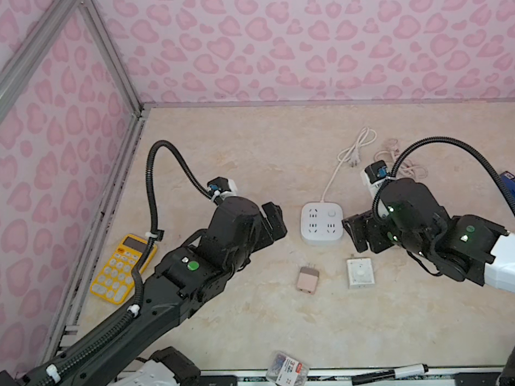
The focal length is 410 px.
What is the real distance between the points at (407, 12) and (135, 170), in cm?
82.6
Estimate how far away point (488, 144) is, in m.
1.143
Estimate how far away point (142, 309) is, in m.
0.504
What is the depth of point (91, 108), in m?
1.058
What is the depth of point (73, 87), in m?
0.976
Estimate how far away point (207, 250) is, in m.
0.605
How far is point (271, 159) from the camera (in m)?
1.106
